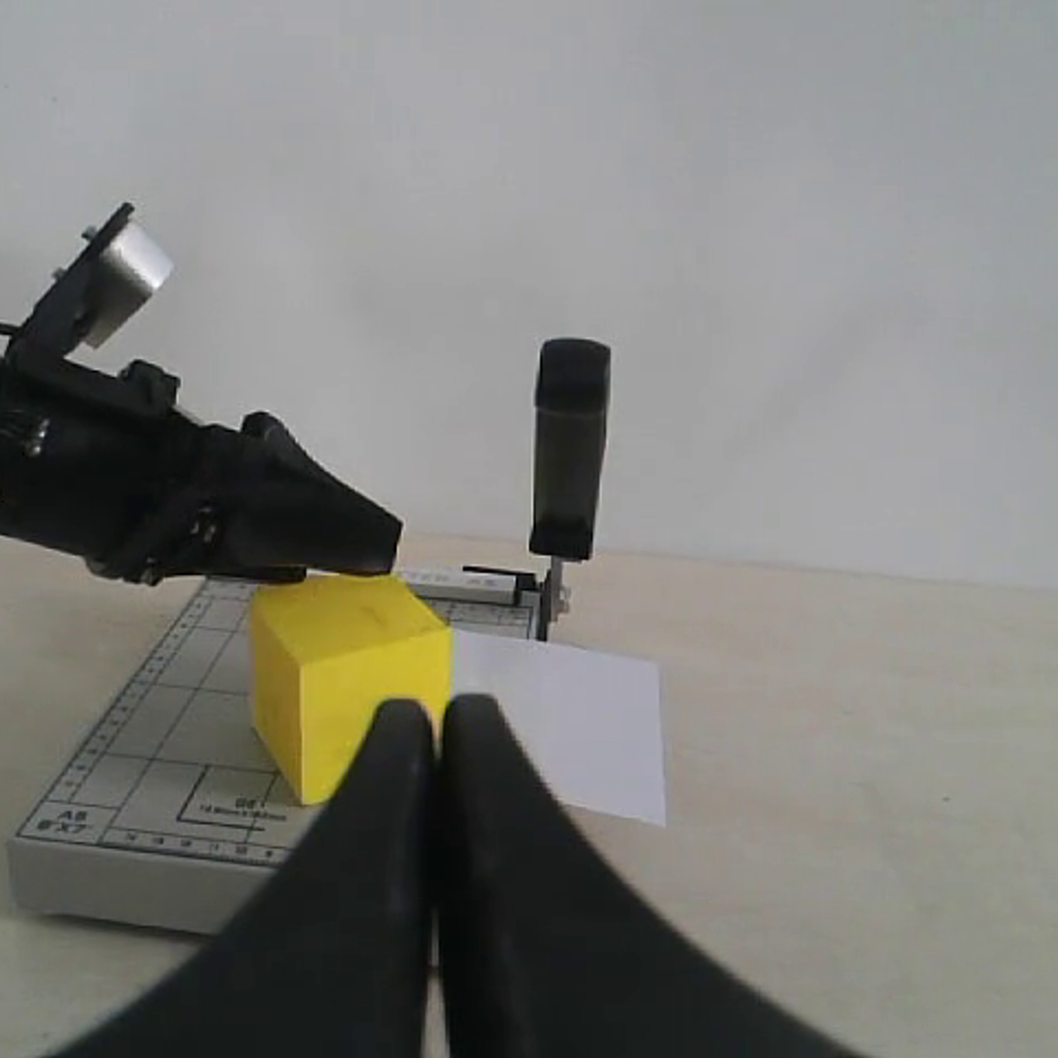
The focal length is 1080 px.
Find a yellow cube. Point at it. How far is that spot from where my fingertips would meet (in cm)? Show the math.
Where the fingertips would meet: at (437, 772), depth: about 12.0 cm
Yellow cube: at (340, 644), depth: about 39.8 cm
Ahead = object depth - fingertip depth = 39.8 - 12.0 = 27.8 cm
Right of the fingertips: about -3.7 cm
Down from the fingertips: about 2.7 cm
Total distance = sqrt(ahead^2 + right^2 + down^2) = sqrt(27.8^2 + (-3.7)^2 + 2.7^2) = 28.2 cm
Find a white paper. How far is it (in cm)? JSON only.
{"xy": [580, 706], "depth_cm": 47.1}
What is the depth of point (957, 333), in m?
0.62
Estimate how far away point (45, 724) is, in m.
0.52
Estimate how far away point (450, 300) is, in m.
0.66
